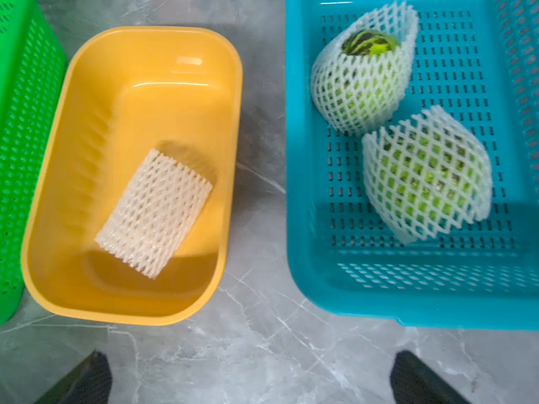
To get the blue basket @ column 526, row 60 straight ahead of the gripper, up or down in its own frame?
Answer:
Up
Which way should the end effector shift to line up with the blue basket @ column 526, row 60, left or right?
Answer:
Right
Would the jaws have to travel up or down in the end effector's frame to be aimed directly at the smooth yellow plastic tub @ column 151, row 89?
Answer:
Up
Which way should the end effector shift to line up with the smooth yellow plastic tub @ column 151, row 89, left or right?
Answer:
Left
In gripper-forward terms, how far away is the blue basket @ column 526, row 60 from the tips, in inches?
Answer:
9.5 inches
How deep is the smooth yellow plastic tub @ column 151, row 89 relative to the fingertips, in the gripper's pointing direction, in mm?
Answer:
281 millimeters
